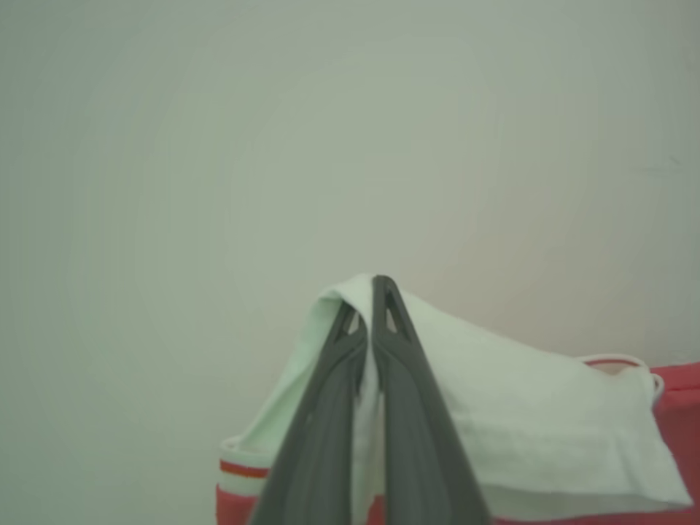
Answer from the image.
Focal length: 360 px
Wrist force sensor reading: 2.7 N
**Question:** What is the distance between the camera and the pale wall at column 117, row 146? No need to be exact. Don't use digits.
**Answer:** Two hundred fifty millimetres

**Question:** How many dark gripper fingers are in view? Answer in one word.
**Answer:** Two

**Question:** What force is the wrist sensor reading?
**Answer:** The wrist force sensor reads 2.7 N.

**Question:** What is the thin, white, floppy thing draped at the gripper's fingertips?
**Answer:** A piece of white cloth

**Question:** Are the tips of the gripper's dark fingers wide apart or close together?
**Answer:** The tips of the fingers are close together.

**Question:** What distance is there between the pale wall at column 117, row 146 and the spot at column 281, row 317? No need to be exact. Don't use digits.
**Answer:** One hundred sixty-five millimetres

